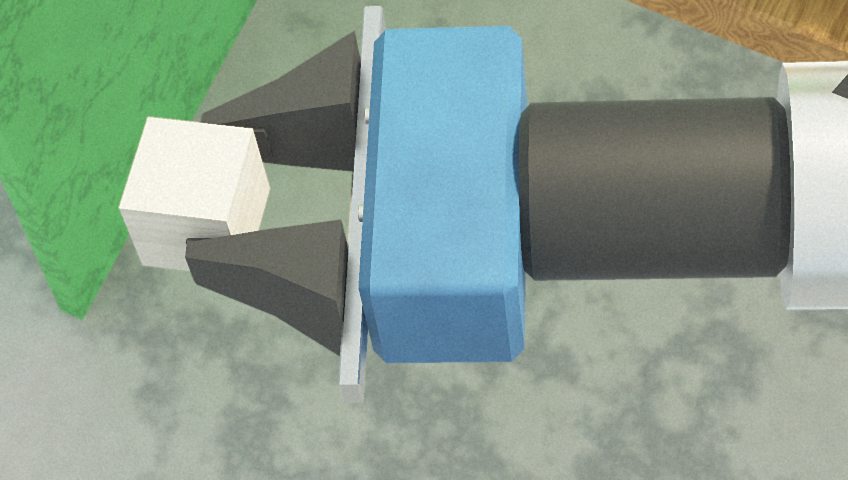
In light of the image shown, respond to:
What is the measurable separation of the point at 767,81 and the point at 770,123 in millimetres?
1163

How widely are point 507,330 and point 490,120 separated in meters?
0.062

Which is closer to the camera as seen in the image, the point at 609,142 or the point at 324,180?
the point at 609,142

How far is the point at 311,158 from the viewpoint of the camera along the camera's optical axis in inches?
24.78

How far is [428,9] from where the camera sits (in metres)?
1.743

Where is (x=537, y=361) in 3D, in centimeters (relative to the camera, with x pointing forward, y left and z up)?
(162.3, -9.0, -9.7)

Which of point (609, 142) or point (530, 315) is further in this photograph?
point (530, 315)

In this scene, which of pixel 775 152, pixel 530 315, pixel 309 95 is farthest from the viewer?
pixel 530 315

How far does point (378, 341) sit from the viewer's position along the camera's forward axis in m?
0.590

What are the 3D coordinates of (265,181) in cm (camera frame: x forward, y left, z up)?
(62.6, 4.9, 1.8)

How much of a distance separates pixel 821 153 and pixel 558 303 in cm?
108.4

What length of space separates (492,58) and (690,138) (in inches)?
2.60

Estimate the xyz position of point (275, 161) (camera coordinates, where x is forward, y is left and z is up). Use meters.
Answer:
(0.632, 0.046, 0.024)

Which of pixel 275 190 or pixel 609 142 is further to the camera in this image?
pixel 275 190

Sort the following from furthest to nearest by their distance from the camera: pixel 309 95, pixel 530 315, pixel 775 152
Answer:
pixel 530 315, pixel 309 95, pixel 775 152

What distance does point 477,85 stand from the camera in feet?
1.962

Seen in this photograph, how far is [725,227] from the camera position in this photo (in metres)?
0.574

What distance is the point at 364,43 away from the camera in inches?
24.84

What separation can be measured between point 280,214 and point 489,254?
1.111m

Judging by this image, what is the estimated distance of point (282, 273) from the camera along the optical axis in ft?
1.898

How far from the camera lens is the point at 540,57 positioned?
5.665 feet

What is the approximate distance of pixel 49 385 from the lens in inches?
63.49
